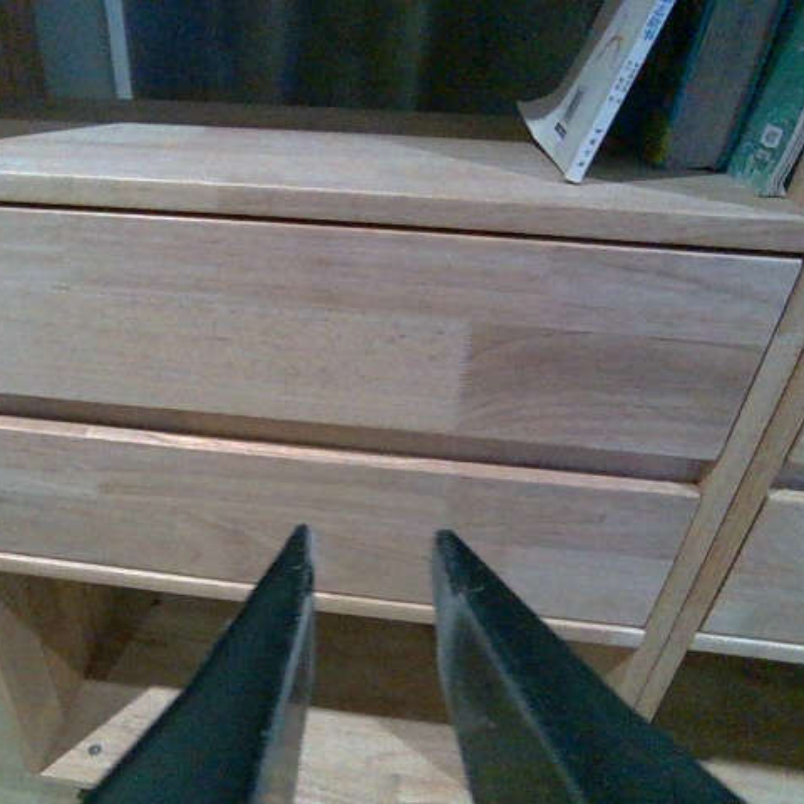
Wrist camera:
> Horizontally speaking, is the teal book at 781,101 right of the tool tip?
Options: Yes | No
Yes
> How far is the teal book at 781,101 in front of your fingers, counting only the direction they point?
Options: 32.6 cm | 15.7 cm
32.6 cm
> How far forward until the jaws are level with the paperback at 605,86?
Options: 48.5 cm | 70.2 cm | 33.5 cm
33.5 cm
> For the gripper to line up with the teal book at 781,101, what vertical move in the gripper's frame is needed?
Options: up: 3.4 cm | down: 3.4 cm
up: 3.4 cm
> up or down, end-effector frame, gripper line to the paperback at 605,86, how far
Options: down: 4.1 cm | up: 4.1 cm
up: 4.1 cm
